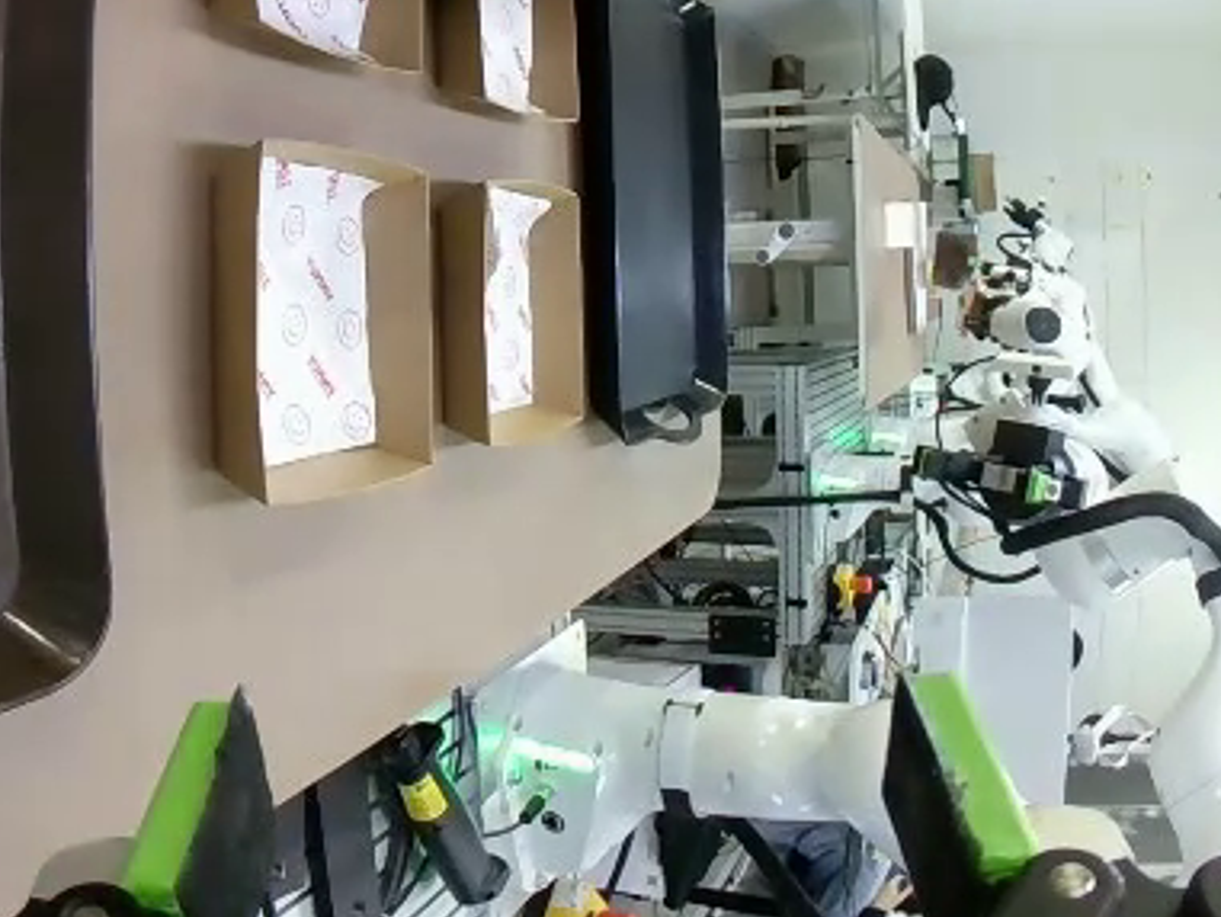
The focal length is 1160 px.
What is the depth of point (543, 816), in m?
0.988
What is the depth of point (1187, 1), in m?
4.055
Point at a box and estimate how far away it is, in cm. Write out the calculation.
Pixel: (392, 213)
Endpoints: (325, 149), (325, 495)
Size in the image = 495 - 149 = 346 px
Actual size ~ 15.7 cm
Depth = focal length * actual size / size in the image = 1160 * 15.7 / 346 = 52.6 cm
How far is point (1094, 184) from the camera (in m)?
4.366
